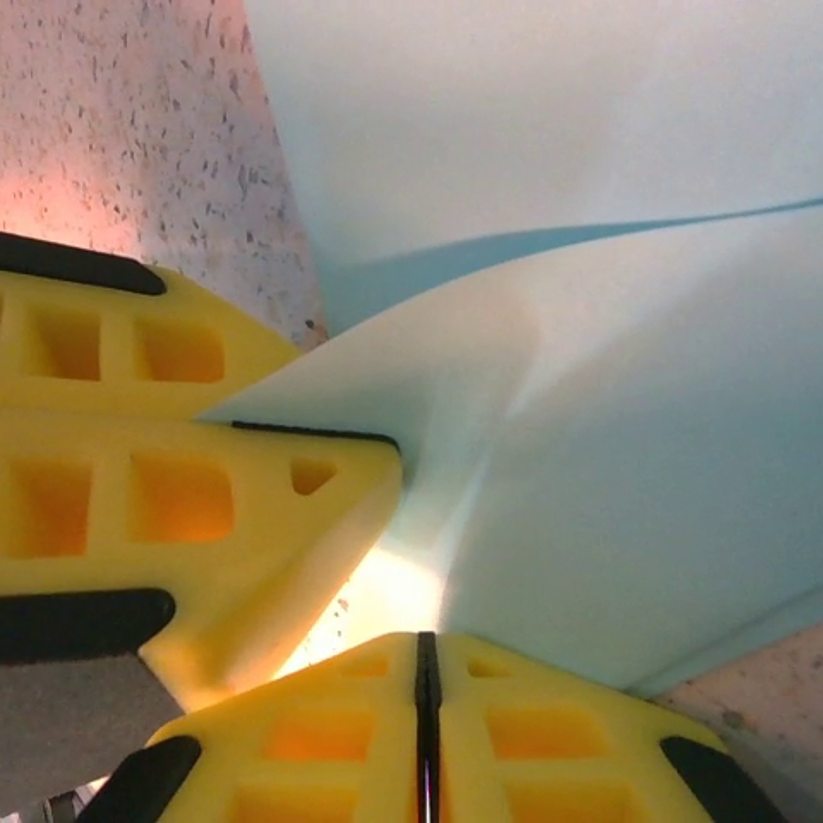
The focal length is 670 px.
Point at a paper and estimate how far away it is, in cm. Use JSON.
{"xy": [672, 436], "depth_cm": 6.3}
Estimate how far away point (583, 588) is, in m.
0.074
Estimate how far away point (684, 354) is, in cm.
6.1
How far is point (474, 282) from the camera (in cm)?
7.1
